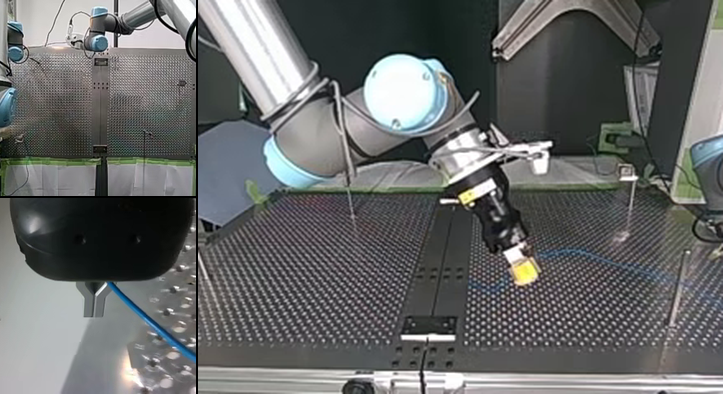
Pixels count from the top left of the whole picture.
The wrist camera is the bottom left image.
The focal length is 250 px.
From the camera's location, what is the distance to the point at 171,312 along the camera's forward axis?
0.636 feet

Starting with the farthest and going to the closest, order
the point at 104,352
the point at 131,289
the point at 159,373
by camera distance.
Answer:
the point at 131,289
the point at 104,352
the point at 159,373

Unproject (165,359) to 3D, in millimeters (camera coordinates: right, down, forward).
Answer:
(47, 44, 178)

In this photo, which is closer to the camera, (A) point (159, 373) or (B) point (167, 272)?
(A) point (159, 373)

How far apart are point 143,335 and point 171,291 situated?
0.139ft

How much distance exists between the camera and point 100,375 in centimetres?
18.8

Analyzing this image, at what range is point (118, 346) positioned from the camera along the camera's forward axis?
7.65 inches

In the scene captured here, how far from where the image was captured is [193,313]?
0.616ft

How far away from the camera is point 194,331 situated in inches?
7.11

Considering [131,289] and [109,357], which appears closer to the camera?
[109,357]

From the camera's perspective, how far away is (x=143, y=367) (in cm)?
18.0

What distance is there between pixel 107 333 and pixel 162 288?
5.7 cm

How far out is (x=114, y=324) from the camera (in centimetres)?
20.6

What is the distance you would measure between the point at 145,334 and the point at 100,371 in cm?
4.4

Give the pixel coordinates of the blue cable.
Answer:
(163, 332)

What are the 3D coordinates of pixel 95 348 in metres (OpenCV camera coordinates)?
(-0.002, 0.043, 0.201)

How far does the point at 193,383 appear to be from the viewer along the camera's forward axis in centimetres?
16.4
